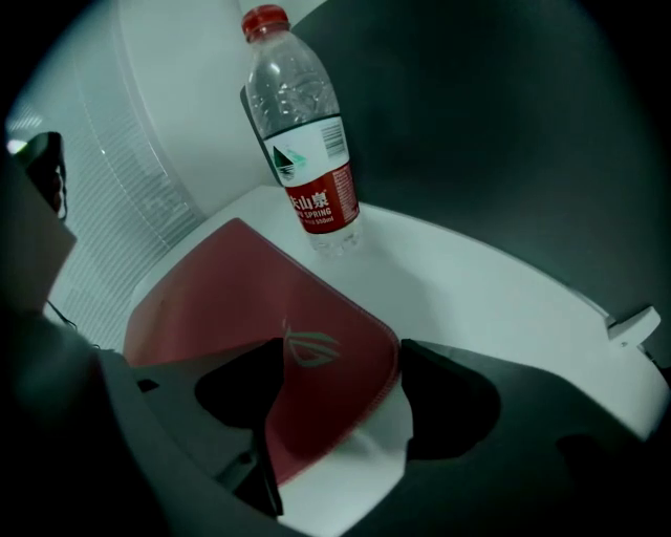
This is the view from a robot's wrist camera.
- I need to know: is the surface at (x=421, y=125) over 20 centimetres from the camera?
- Nope
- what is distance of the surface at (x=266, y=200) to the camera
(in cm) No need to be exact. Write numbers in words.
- Thirty-six centimetres
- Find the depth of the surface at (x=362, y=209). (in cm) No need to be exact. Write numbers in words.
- Twenty-two centimetres
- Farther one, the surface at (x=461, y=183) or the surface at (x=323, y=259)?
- The surface at (x=323, y=259)
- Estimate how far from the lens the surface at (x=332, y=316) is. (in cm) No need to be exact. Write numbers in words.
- Thirteen centimetres
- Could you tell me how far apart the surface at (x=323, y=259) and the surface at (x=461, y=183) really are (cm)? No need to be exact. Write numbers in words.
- Sixteen centimetres
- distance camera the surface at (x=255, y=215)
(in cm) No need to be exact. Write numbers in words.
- Thirty-one centimetres
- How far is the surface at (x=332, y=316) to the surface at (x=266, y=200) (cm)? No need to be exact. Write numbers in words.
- Thirty-five centimetres
